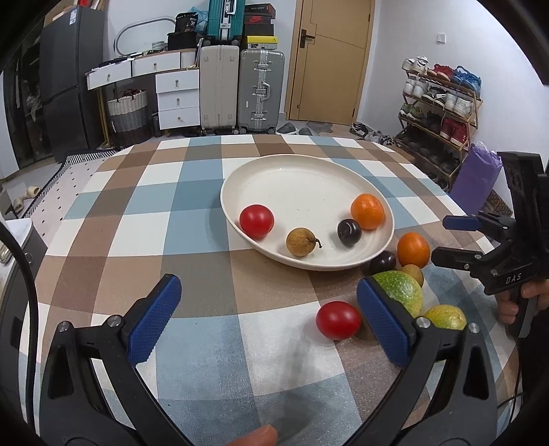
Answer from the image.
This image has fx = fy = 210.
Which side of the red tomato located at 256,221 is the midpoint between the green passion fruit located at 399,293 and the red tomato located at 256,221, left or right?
right

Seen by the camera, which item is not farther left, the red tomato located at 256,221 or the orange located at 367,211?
the orange

